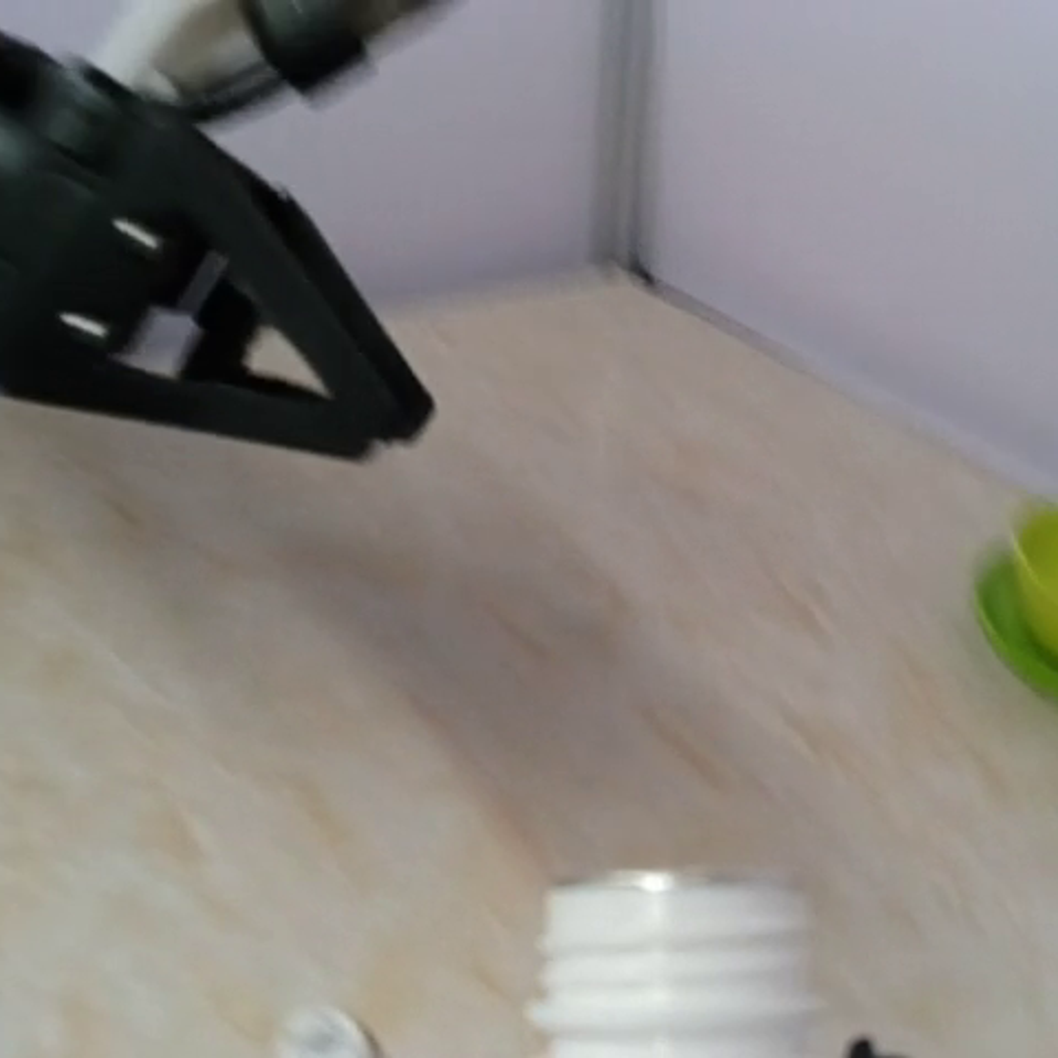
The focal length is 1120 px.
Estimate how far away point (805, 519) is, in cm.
62.2
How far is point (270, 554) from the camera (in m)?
0.546
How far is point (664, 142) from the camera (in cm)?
93.1
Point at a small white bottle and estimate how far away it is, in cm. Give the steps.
Position in the image: (666, 964)
Endpoints: (545, 965), (807, 965)
Apparent span = 807 - 545 = 262 px
True span ≈ 2.1 cm
Depth = focal length · true span / apparent span = 1120 · 2.1 / 262 = 9.0 cm
